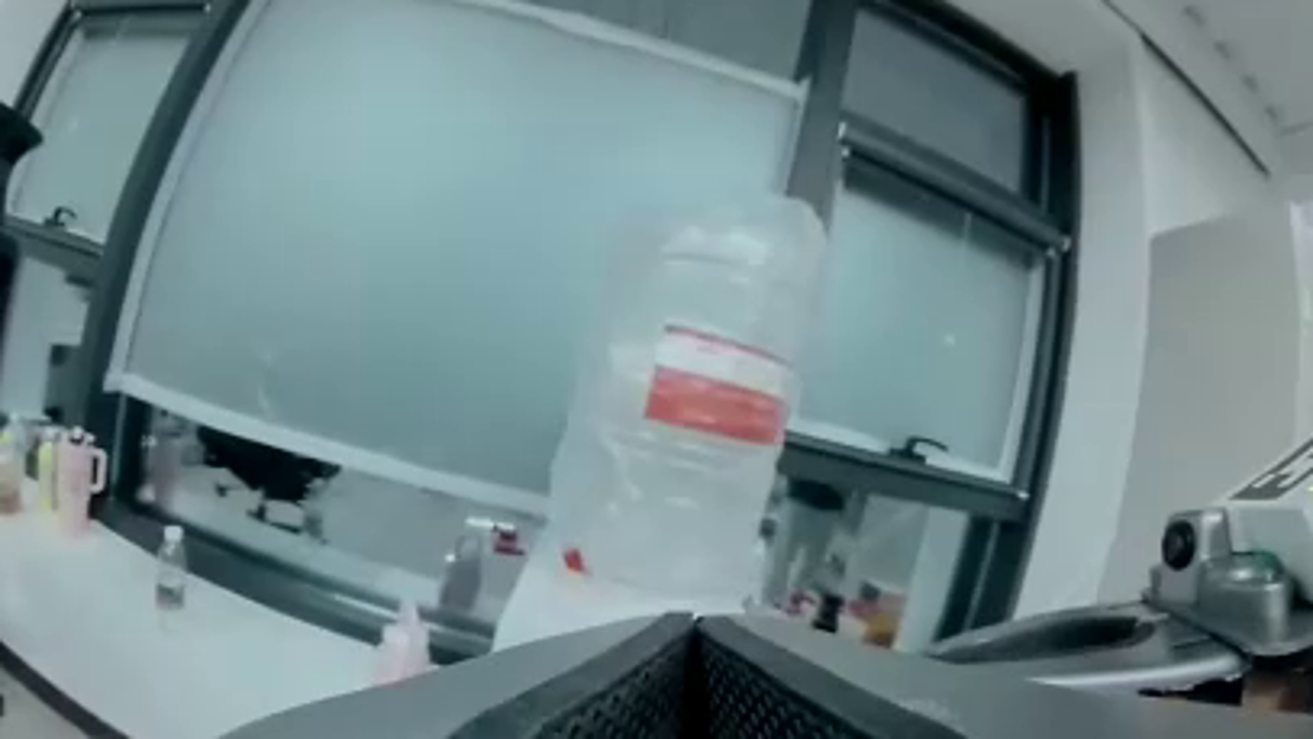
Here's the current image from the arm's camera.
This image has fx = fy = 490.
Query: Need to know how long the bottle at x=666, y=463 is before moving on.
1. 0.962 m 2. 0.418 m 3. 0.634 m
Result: 2
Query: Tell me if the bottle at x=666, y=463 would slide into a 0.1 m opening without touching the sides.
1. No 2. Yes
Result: 1
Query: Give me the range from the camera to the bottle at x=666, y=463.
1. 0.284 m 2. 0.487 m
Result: 2
